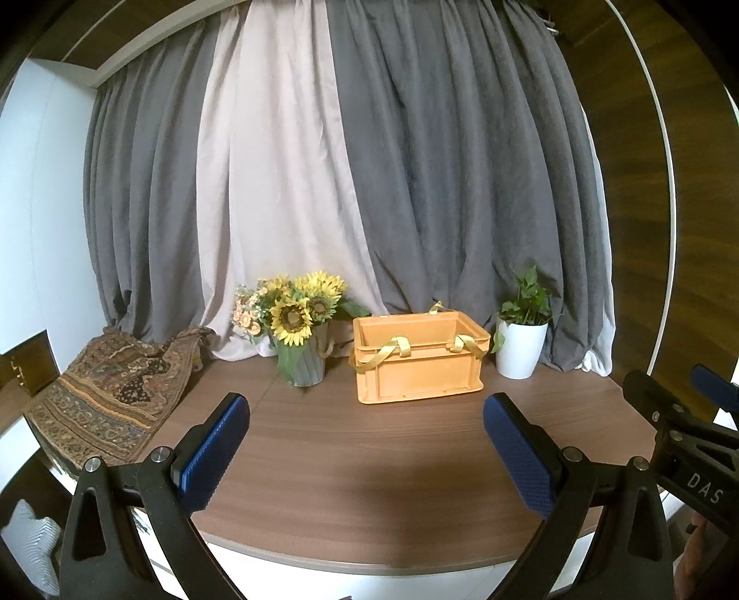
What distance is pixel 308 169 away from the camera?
63.9 cm

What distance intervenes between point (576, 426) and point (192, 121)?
4.157 ft

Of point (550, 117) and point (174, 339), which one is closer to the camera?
point (550, 117)

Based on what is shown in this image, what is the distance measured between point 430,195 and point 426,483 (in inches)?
24.53

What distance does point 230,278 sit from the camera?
77.1 cm

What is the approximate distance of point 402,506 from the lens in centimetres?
34.2

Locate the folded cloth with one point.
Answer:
(110, 393)

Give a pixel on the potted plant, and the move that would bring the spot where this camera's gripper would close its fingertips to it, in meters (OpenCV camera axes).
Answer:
(522, 350), offset (0.374, 0.055, 0.472)

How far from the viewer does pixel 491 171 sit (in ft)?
2.123

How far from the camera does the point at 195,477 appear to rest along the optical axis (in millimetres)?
60

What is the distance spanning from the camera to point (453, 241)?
71.8 cm

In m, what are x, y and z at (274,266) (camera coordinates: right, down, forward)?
(-0.241, -0.123, 0.711)

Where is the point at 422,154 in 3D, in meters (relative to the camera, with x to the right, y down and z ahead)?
(0.137, -0.387, 0.604)

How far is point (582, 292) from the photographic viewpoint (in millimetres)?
551

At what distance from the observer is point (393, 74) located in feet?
1.720

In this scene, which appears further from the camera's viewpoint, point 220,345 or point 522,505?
point 220,345

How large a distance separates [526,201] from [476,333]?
0.363 meters

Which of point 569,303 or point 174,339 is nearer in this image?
point 569,303

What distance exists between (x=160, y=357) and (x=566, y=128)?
4.230 feet

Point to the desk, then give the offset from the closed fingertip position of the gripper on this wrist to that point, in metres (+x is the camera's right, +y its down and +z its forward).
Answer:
(369,461), offset (0.007, 0.217, 0.305)

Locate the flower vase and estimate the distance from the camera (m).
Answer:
[306,364], 0.648 m

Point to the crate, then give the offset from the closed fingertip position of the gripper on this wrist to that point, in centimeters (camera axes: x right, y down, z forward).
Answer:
(418, 357), offset (10.5, 5.5, 43.1)
